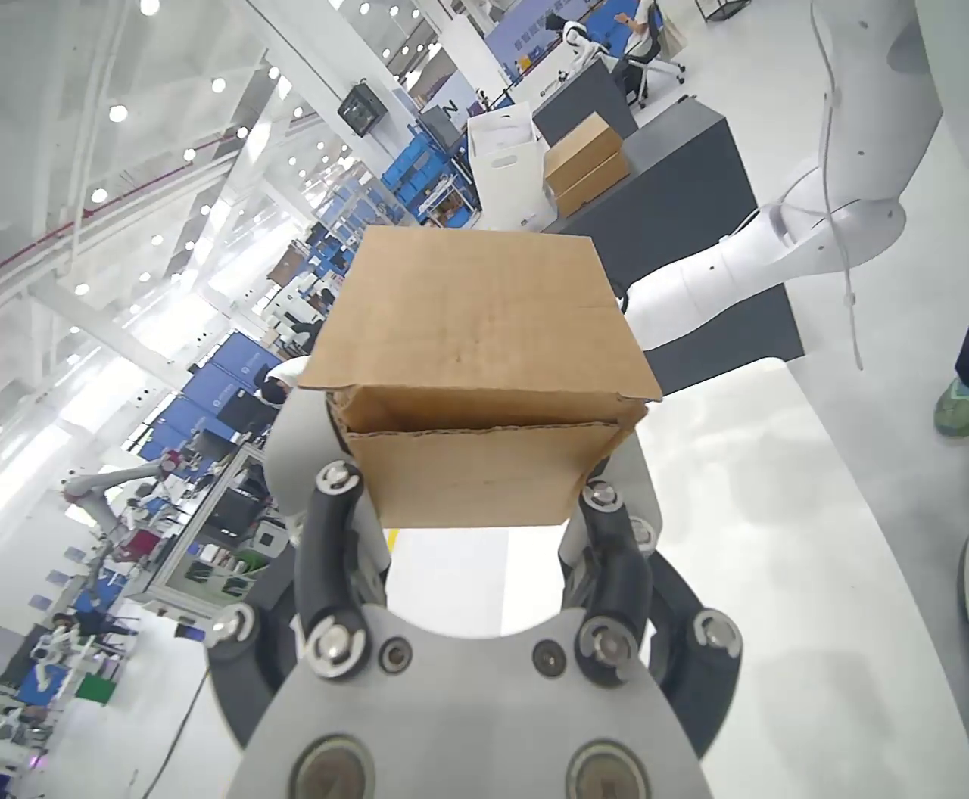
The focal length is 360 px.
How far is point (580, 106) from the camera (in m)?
3.139
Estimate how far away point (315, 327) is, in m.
4.472
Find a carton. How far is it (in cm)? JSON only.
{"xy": [469, 341], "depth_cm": 9.0}
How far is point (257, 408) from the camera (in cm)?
297.3
